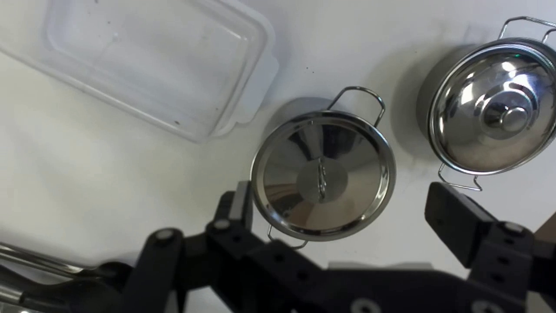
- i need the depth for the silver lid @ (x=352, y=195)
Use millimeters.
- Around 214 millimetres
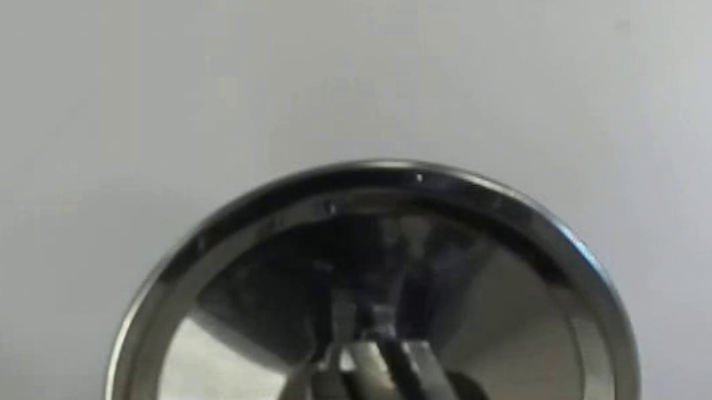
- i need the depth for the spot at pixel (x=43, y=354)
Use millimeters.
- Around 268 millimetres
